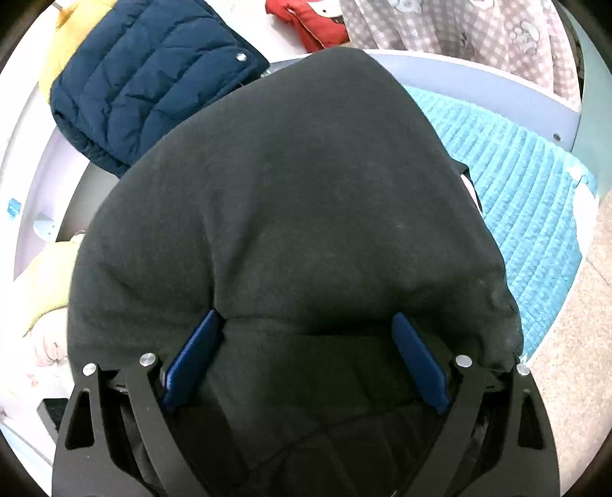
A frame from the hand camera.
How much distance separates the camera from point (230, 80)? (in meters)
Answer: roughly 0.521 m
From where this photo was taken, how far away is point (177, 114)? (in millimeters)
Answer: roughly 487 mm
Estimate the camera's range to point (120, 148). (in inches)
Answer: roughly 16.7 in
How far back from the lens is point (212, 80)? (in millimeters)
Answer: roughly 473 mm
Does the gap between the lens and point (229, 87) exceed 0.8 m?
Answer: no
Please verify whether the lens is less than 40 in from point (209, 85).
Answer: yes
